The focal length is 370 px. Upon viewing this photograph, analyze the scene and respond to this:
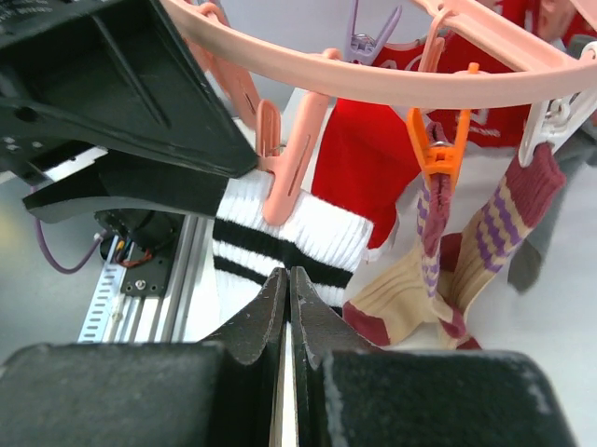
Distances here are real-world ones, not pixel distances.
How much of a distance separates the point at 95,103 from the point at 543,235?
0.496 m

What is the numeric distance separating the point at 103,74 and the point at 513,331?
445mm

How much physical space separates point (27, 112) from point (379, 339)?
0.376 meters

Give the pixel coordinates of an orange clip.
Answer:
[438,154]

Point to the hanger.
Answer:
[373, 82]

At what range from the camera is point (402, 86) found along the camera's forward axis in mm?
139

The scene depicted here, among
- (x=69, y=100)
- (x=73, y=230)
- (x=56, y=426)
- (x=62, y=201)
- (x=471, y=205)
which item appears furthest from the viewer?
(x=73, y=230)

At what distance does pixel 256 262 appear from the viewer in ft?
0.507

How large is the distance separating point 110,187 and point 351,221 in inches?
4.88

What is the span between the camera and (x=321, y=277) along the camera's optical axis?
0.158 meters

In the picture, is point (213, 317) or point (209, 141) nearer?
point (209, 141)

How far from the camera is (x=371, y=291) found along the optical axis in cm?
40.5

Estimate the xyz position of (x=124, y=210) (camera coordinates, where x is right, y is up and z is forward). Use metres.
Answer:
(-0.212, 0.019, 0.443)

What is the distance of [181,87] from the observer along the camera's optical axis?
141 mm

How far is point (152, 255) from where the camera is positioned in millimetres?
544

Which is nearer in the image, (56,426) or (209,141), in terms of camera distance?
(56,426)

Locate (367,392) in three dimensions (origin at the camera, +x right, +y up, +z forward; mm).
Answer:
(6, -14, 31)

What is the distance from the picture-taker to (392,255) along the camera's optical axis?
47.1 centimetres

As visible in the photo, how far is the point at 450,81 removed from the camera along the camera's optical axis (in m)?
0.138

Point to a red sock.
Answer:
(359,177)
